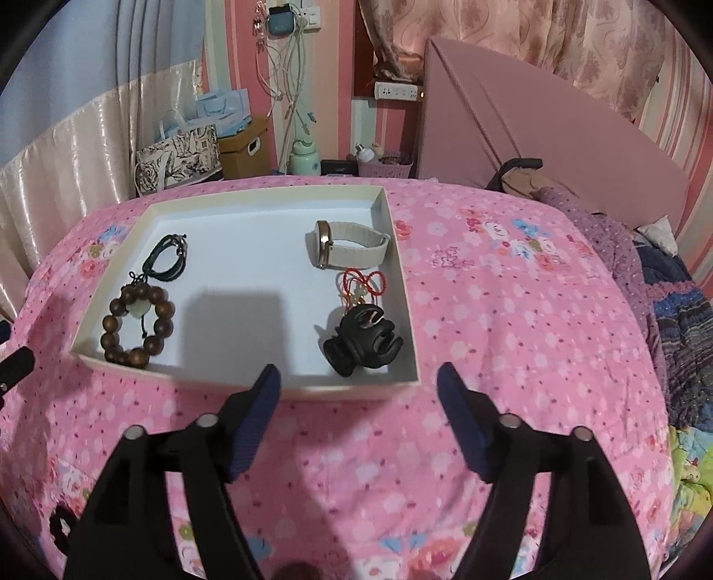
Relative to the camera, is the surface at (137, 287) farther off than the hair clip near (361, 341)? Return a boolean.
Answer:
True
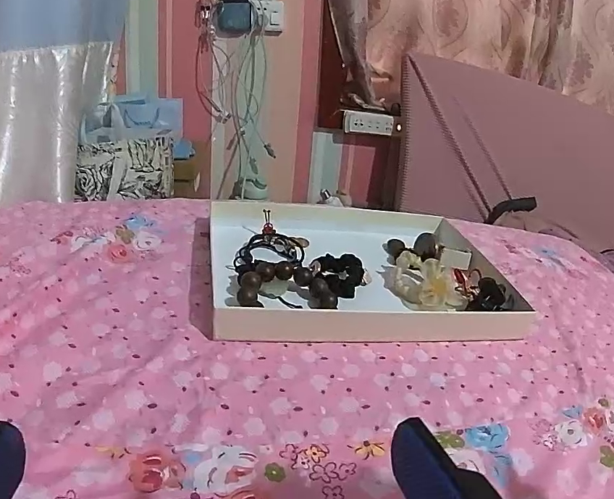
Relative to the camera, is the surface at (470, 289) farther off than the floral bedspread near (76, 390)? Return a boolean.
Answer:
True
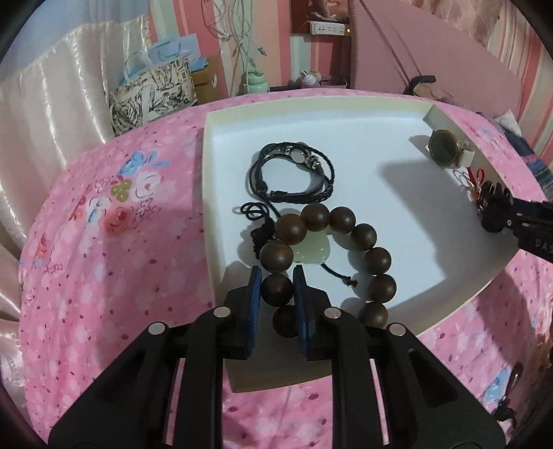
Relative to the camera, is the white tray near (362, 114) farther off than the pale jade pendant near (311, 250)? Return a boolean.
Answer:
True
